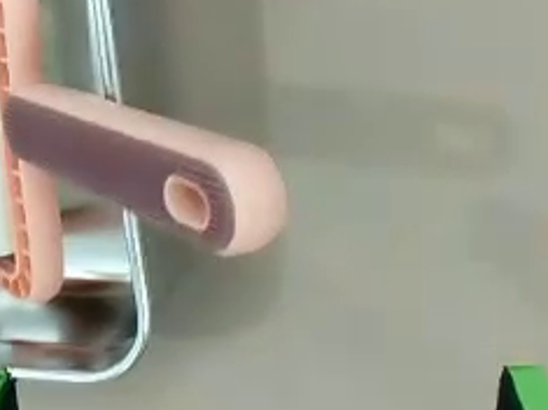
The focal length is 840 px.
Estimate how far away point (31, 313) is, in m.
0.304
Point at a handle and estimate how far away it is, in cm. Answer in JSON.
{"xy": [204, 182], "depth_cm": 17.8}
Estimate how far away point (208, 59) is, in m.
0.283
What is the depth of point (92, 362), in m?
0.270
